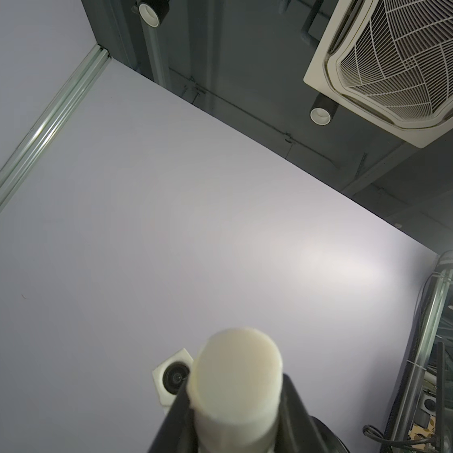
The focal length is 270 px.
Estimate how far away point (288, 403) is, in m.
0.078
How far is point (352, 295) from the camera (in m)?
0.676
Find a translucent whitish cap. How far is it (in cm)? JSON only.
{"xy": [235, 378], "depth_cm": 7.3}
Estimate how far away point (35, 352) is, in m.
0.555
